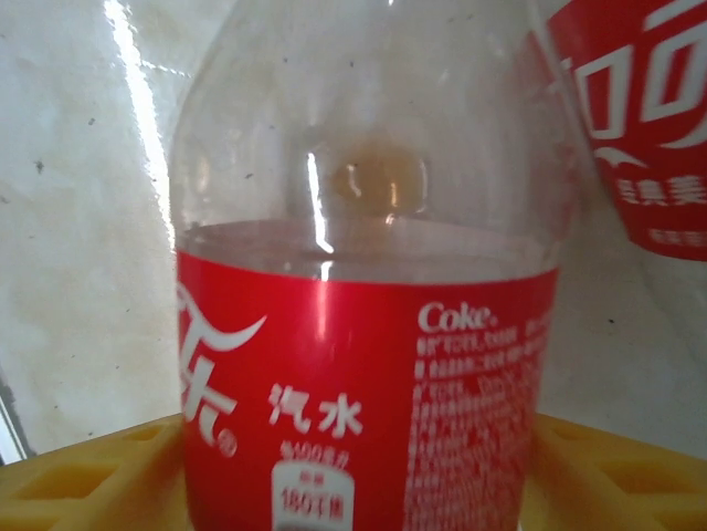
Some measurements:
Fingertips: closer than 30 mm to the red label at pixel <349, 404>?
no

